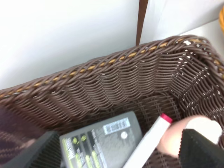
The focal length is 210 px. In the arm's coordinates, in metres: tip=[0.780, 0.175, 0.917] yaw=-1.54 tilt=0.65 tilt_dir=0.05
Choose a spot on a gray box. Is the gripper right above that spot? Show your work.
Gray box: pixel (102, 143)
Where the gripper would land: (118, 138)
Offset right in the picture ≈ -0.020 m
Offset up in the picture ≈ -0.006 m
Picture right, in the arm's axes = (cos(yaw), sin(yaw)) = (cos(-1.54), sin(-1.54)) = (0.031, -1.000)
Picture up, in the arm's axes = (-sin(yaw), cos(yaw)) = (1.000, 0.031)
Move = offset right × picture right + offset up × picture up = -0.020 × (0.031, -1.000) + (-0.006) × (1.000, 0.031) = (-0.007, 0.020) m
New position = tip + move = (0.780, 0.175) + (-0.007, 0.020) = (0.773, 0.195) m
Length of the move = √((-0.007)² + 0.020²) = 0.021 m
Lined up (within 0.02 m)? 0.021 ≥ 0.02, so no
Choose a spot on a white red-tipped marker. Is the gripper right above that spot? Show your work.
White red-tipped marker: pixel (148, 141)
Where the gripper would land: (118, 138)
Offset right in the picture ≈ 0.033 m
Offset up in the picture ≈ -0.005 m
Picture right, in the arm's axes = (cos(yaw), sin(yaw)) = (cos(-1.54), sin(-1.54)) = (0.031, -1.000)
Picture up, in the arm's axes = (-sin(yaw), cos(yaw)) = (1.000, 0.031)
Move = offset right × picture right + offset up × picture up = 0.033 × (0.031, -1.000) + (-0.005) × (1.000, 0.031) = (-0.004, -0.033) m
New position = tip + move = (0.780, 0.175) + (-0.004, -0.033) = (0.776, 0.142) m
Length of the move = √((-0.004)² + (-0.033)²) = 0.033 m
Lined up (within 0.02 m)? 0.033 ≥ 0.02, so no
